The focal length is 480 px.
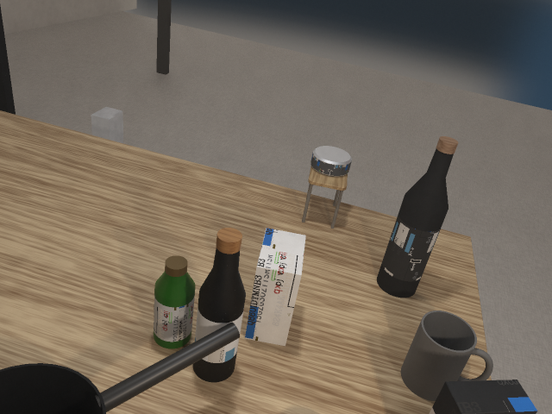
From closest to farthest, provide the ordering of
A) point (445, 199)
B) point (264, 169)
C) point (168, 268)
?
point (168, 268) → point (445, 199) → point (264, 169)

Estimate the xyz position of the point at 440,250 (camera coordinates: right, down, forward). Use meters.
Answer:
(0.355, 0.094, 1.037)

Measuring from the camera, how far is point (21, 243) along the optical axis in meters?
0.859

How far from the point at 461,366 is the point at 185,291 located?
0.396 m

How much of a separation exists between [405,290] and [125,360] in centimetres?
49.0

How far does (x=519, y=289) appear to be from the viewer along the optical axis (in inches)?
80.84

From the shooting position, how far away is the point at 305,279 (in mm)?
891

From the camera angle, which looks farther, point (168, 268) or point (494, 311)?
point (494, 311)

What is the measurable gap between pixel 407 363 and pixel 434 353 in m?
0.066

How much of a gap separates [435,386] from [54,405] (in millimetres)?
500

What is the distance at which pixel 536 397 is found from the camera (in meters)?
1.566

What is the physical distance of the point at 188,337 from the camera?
0.722m

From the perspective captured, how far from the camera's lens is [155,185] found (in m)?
1.088

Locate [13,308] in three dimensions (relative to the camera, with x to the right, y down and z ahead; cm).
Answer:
(-39.2, 15.1, 73.4)

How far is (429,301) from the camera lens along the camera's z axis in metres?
0.888

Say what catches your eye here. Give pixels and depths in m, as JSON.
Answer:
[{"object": "bottle", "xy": [173, 304], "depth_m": 0.666}, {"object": "box", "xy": [275, 286], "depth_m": 0.687}]

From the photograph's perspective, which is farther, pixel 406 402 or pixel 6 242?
pixel 6 242

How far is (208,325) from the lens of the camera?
619 millimetres
